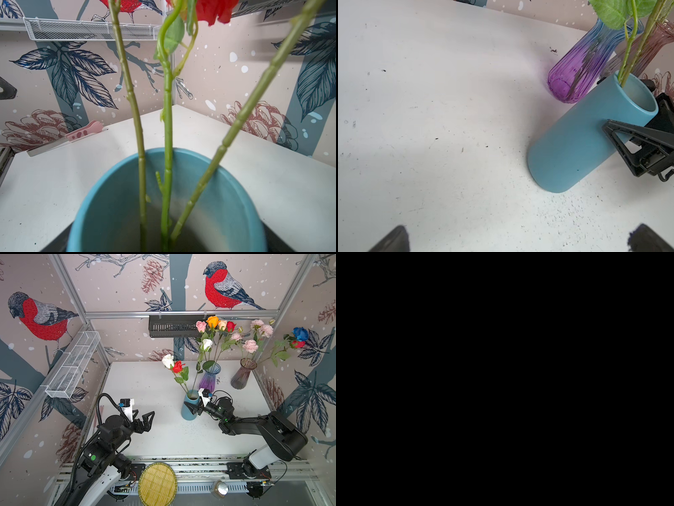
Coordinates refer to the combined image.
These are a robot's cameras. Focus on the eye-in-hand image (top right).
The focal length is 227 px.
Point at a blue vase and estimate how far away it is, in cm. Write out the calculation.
Pixel: (571, 150)
Edge pixels: (535, 181), (644, 84)
Size in the image = sqrt((644 - 535)**2 + (181 - 84)**2) = 146 px
True size ~ 22.3 cm
Distance = focal length * true size / size in the image = 227 * 22.3 / 146 = 34.7 cm
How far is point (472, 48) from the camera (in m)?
0.535
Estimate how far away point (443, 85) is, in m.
0.437
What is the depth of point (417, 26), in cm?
50.1
